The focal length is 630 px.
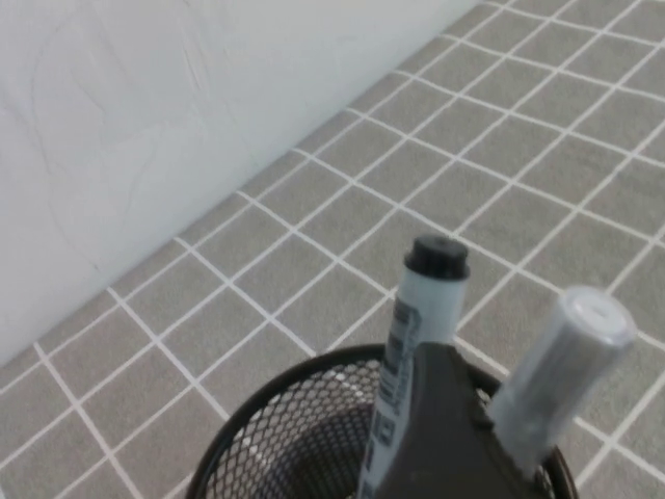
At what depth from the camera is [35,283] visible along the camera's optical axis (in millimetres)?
426

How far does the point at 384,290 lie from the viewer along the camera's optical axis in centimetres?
41.0

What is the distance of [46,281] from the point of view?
1.413 feet

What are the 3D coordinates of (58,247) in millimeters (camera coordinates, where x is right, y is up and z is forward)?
(-184, 5, 425)

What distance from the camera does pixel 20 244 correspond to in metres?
0.41

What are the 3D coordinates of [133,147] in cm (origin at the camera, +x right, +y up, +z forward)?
(-13.5, 7.3, 42.6)

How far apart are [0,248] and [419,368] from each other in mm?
371

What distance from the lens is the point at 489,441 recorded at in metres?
0.08

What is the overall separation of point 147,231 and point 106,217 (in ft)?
0.12

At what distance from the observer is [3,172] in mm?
375

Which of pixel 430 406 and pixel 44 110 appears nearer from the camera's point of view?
pixel 430 406

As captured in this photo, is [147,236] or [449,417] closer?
[449,417]

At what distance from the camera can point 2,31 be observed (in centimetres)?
34.0

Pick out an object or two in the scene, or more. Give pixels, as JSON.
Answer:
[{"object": "grey-capped pen", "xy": [561, 364]}, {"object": "black-capped marker", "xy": [421, 313]}]

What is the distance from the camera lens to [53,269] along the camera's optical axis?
43.0 centimetres
